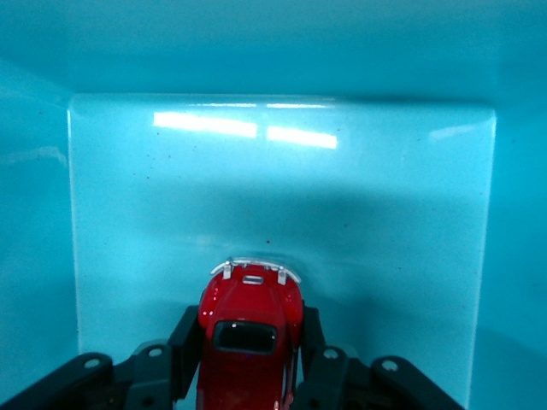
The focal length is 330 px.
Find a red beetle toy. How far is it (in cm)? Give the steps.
Location: (249, 329)
Opposite edges: (205, 334), (300, 335)
Apparent size = sqrt((300 - 205)^2 + (335 - 334)^2) = 95 px
Real size: about 3.7 cm
Depth = focal length * real size / apparent size = 330 * 3.7 / 95 = 12.9 cm
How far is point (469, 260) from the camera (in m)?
0.173
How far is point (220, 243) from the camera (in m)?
0.175
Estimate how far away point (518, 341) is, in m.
0.152
